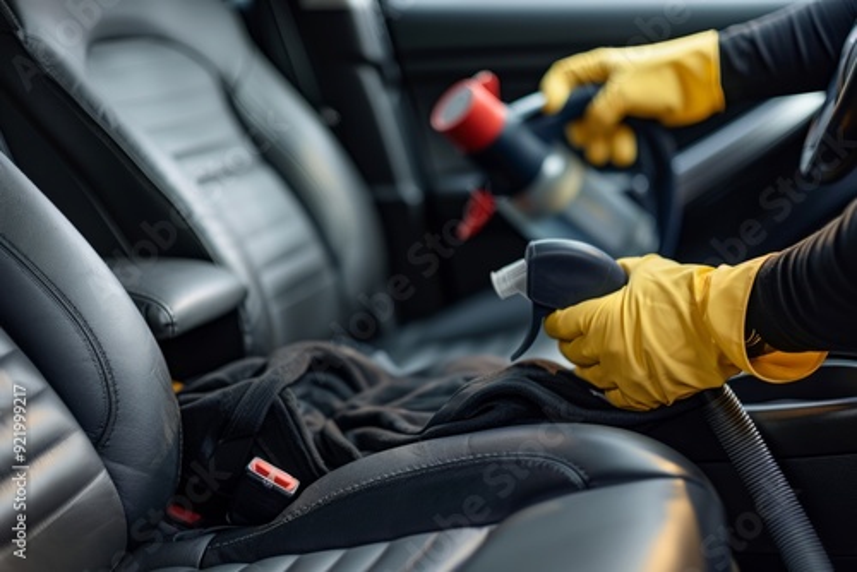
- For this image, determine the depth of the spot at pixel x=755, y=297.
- Around 1.29 meters.
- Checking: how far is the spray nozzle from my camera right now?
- I'd estimate 1.38 meters.
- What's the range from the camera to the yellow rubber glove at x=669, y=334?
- 1.33 meters from the camera.
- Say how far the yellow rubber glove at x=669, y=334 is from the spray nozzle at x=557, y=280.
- Best guess: 0.11 meters.
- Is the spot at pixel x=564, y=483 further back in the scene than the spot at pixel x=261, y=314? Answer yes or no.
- No
